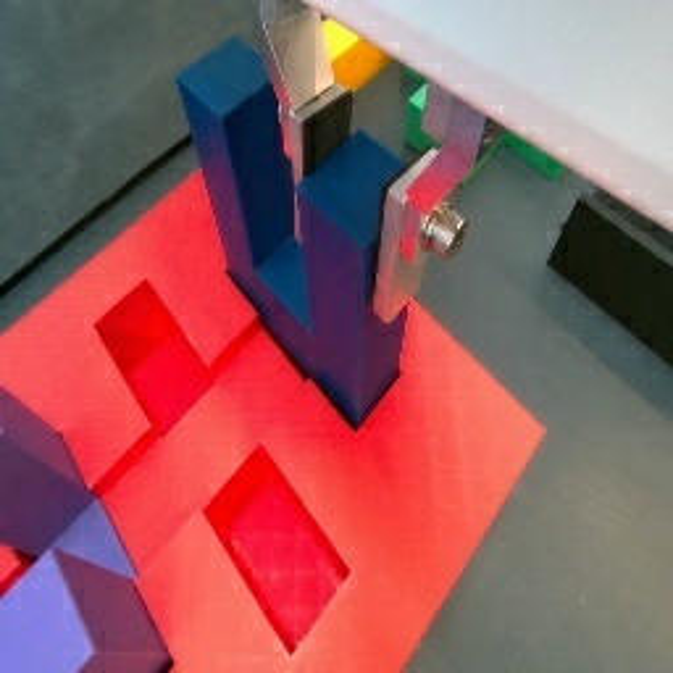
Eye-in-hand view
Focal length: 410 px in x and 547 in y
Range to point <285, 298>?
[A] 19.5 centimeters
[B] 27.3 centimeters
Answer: A
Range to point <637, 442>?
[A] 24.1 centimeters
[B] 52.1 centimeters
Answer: A
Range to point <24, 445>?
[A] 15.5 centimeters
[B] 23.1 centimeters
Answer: A
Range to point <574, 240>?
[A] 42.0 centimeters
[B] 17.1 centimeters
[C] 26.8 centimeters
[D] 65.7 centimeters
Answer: C
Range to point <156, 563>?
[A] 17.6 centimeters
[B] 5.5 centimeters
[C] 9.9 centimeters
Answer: A
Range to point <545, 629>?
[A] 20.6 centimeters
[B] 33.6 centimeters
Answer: A
